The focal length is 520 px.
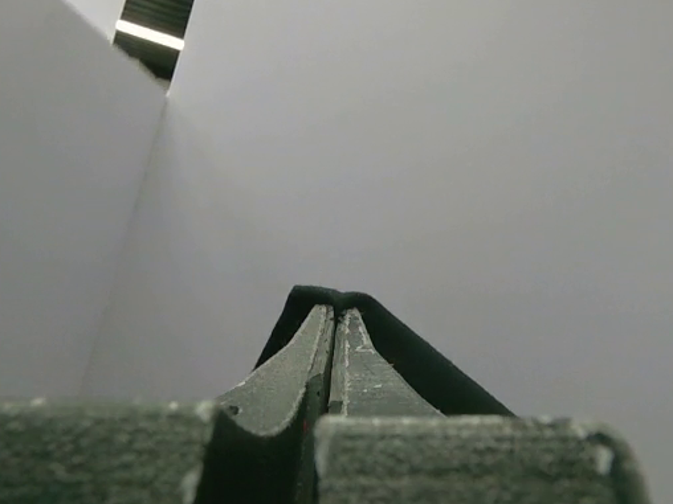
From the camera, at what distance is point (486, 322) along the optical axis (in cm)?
64.9

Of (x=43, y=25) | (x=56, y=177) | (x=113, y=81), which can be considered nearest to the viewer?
(x=43, y=25)

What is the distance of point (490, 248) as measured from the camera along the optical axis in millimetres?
653

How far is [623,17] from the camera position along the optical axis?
66.9 centimetres

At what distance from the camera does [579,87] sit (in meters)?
0.66

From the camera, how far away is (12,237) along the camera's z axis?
474 mm

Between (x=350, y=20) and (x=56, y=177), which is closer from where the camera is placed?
(x=56, y=177)

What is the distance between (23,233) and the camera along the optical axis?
486 millimetres

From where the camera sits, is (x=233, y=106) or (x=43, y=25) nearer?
(x=43, y=25)

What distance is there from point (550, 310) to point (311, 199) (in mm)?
335

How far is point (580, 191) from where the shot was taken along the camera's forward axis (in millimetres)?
656

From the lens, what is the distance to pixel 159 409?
3.5 centimetres

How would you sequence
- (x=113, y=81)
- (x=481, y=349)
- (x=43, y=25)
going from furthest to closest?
(x=481, y=349) > (x=113, y=81) > (x=43, y=25)

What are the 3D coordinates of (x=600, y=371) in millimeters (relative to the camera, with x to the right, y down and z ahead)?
(340, 153, 647)

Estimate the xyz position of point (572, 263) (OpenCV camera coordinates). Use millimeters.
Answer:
(305, 15, 652)

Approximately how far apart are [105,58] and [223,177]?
184 mm

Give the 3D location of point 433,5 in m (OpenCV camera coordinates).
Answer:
(0.127, -0.321, 0.668)

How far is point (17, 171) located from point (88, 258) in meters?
0.15

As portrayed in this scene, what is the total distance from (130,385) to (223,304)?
0.15 m

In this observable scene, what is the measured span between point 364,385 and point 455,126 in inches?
24.37

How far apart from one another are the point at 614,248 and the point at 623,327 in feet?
0.34

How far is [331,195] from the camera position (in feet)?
2.15

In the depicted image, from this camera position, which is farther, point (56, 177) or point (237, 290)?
point (237, 290)
